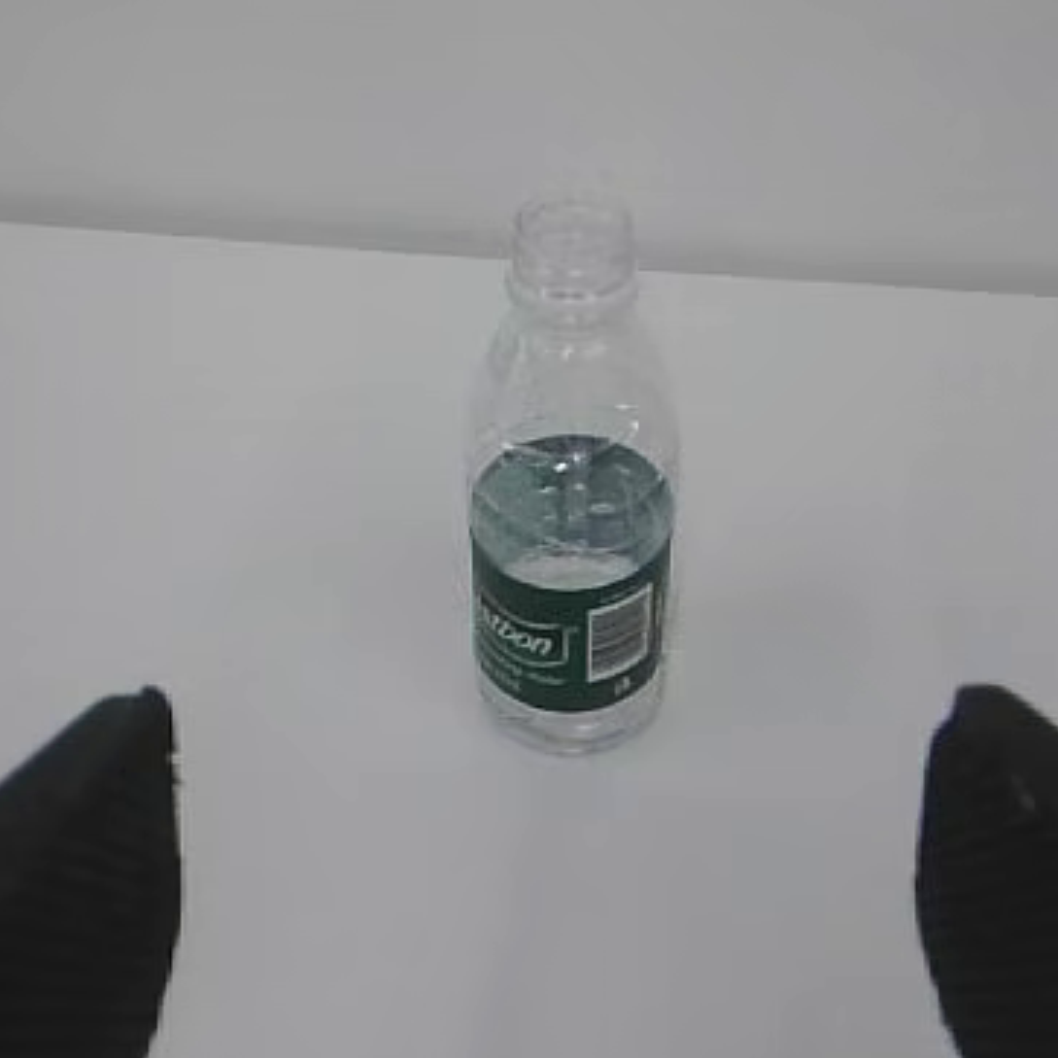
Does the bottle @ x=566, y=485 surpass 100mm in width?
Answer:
No
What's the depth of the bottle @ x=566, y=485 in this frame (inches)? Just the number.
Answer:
14.5
